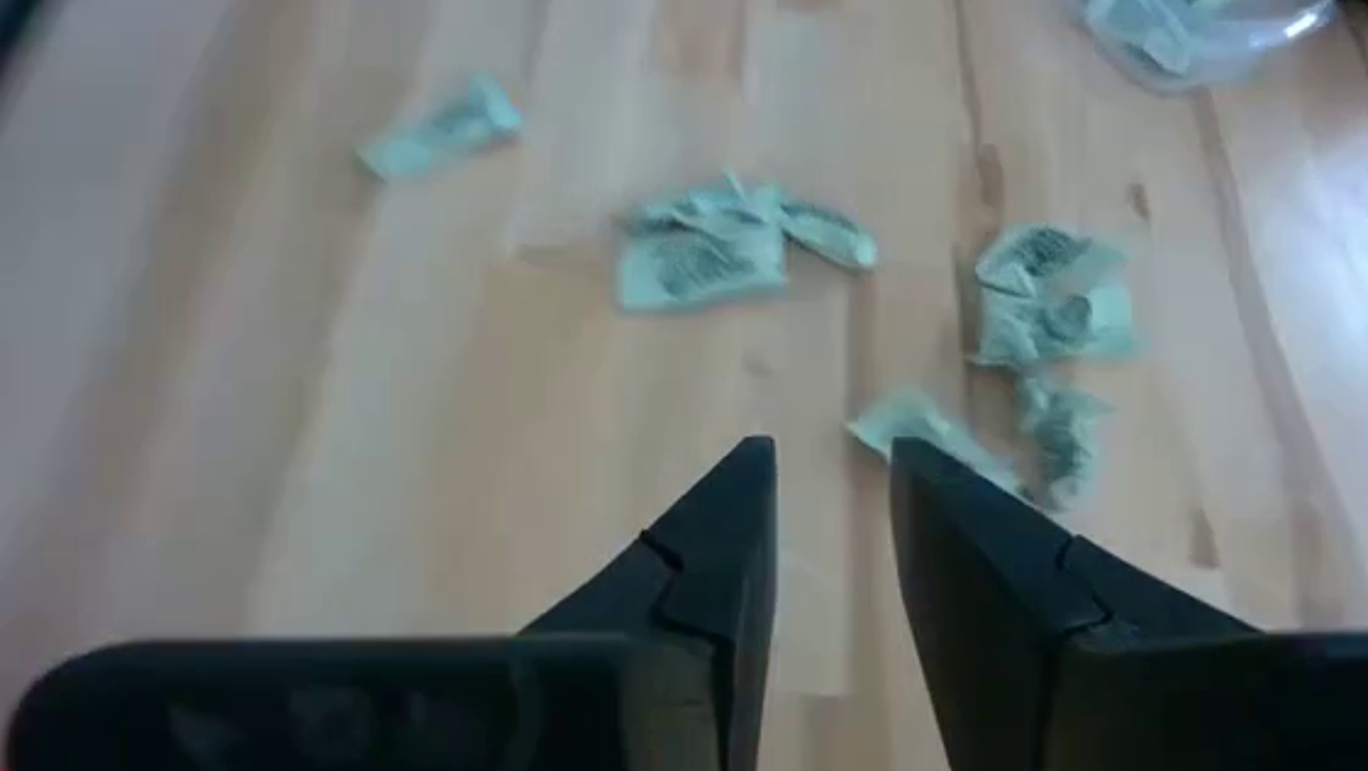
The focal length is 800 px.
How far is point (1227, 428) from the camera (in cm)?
29.6
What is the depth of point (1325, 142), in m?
0.366
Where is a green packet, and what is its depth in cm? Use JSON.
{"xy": [474, 120], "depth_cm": 30.6}
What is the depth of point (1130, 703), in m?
0.052
